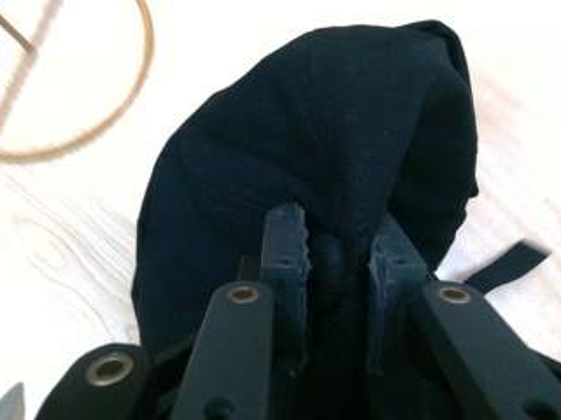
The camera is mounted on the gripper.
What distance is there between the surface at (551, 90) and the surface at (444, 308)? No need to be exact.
Just about 25 cm.
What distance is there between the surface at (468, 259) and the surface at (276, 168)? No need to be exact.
Just about 15 cm.
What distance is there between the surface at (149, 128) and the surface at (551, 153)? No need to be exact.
Just about 25 cm.
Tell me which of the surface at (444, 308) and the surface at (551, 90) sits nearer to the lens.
Going with the surface at (444, 308).
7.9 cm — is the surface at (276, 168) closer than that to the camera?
no
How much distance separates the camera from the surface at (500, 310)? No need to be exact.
Around 21 cm.
